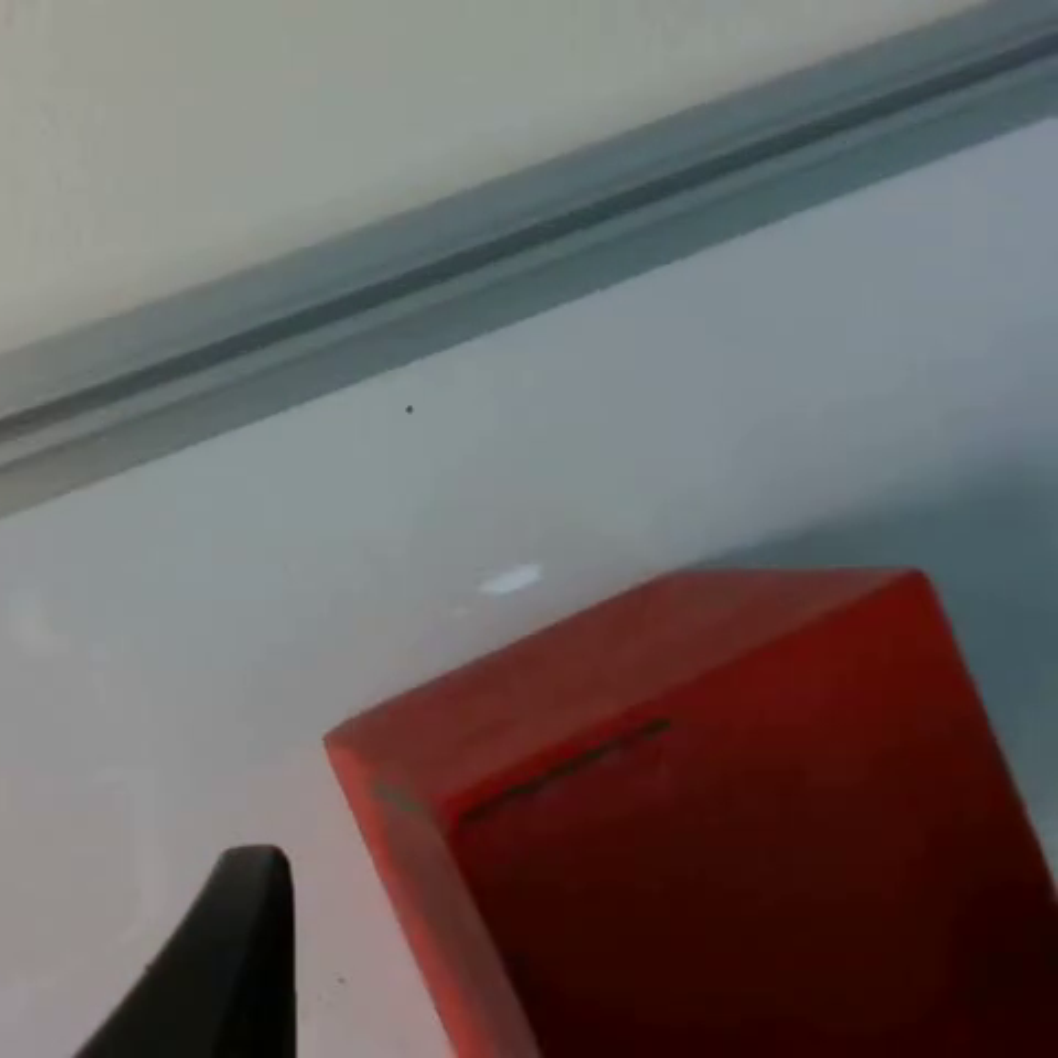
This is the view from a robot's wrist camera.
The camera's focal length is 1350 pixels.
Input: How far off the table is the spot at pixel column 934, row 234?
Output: 0 centimetres
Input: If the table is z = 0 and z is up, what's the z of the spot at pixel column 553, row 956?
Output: 5 centimetres
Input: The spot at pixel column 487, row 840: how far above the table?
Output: 5 centimetres
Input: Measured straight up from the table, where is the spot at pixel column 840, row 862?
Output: 5 centimetres
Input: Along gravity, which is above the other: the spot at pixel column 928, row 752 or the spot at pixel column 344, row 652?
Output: the spot at pixel column 928, row 752
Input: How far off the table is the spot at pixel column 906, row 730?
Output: 5 centimetres
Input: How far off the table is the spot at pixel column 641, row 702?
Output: 5 centimetres
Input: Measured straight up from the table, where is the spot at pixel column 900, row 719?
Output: 5 centimetres
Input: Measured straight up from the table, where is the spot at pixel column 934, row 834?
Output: 5 centimetres
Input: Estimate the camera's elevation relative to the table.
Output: 16 centimetres
